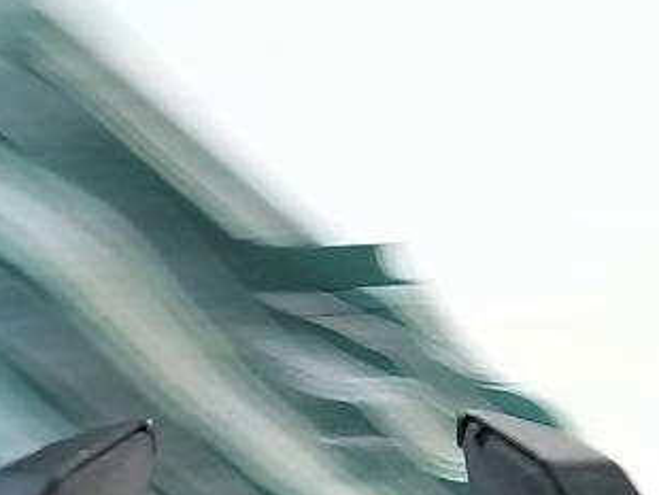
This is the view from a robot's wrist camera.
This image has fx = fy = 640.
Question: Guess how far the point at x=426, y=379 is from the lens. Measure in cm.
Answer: 21.1 centimetres

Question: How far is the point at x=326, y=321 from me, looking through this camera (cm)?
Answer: 20.4 centimetres

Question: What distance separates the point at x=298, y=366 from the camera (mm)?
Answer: 194 millimetres

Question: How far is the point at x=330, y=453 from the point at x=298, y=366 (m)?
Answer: 0.028 metres

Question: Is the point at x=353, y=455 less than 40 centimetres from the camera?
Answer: yep

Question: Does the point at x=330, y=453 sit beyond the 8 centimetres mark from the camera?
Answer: yep

